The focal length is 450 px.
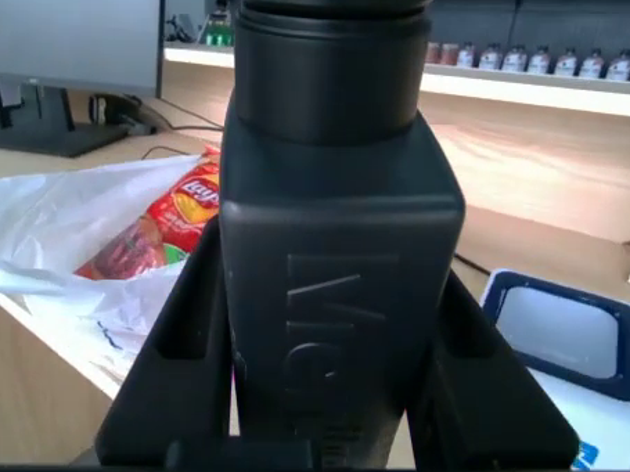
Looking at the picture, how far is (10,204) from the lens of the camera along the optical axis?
14.09 inches

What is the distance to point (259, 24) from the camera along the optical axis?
0.07 meters

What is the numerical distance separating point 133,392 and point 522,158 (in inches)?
23.64

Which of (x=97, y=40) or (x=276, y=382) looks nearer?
(x=276, y=382)

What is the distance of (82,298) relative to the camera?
0.27m

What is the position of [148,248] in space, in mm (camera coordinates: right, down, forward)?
(-129, 10, 344)

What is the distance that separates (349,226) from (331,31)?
0.088ft

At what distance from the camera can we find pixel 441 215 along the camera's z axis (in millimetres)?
65

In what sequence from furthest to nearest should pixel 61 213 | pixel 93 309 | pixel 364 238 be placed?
pixel 61 213 → pixel 93 309 → pixel 364 238

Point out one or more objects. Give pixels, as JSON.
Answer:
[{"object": "bottle", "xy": [622, 67]}]

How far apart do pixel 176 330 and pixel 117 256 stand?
30.0 cm

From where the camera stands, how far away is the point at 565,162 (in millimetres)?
561

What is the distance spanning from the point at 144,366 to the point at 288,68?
2.12 inches

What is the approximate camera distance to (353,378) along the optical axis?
8.5 centimetres

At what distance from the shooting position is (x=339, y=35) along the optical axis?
63 millimetres

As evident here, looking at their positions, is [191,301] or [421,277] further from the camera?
[191,301]

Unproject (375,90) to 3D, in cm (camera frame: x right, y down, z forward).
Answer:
(0.9, -2.1, 6.9)

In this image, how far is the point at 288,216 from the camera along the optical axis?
6.3 cm
